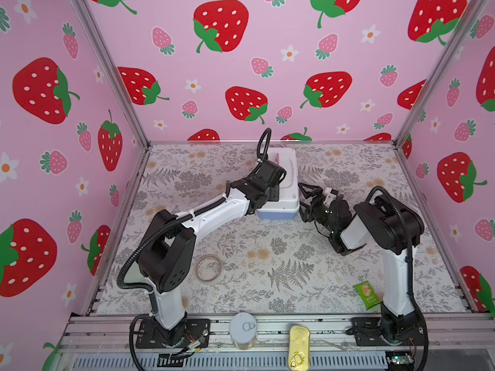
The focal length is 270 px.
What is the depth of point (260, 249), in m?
0.919
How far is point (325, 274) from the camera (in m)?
0.865
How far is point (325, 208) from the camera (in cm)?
90.2
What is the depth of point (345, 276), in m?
0.859
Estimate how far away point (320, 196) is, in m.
0.913
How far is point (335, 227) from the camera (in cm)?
85.1
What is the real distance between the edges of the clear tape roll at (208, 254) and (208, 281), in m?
0.083
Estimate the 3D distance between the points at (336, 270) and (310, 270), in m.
0.085
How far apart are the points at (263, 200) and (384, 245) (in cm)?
29.3
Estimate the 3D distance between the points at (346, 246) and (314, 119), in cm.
60.7
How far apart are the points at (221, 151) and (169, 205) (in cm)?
33.6
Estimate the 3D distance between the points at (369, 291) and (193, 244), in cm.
61.8
